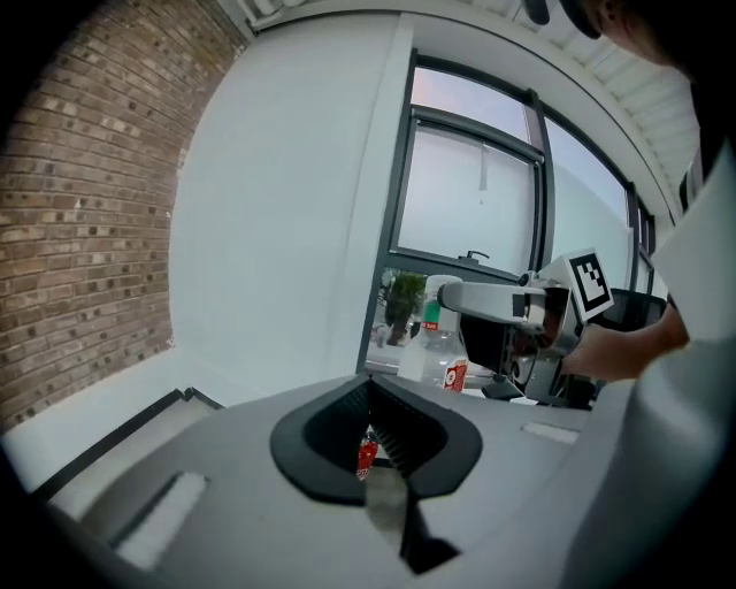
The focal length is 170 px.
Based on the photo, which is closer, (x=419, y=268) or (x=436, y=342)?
(x=436, y=342)

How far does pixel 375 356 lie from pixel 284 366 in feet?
1.775

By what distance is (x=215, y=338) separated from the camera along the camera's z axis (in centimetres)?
68.9

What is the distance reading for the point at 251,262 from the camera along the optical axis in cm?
60.5

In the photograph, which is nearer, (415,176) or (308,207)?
(308,207)

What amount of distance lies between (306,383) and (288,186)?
784 millimetres

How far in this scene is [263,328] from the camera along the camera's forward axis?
64.5 cm

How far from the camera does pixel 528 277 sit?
165mm

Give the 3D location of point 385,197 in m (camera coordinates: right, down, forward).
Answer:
(0.061, -0.303, 0.523)

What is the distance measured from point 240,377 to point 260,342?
285 millimetres

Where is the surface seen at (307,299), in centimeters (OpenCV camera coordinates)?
(-21.3, 3.4, 59.9)

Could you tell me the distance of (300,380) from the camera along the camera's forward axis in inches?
26.13

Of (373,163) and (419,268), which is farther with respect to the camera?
(419,268)

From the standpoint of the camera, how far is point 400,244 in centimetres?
84.1

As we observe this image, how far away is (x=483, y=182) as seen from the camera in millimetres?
755

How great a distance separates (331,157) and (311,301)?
523mm

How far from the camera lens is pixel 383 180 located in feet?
1.642
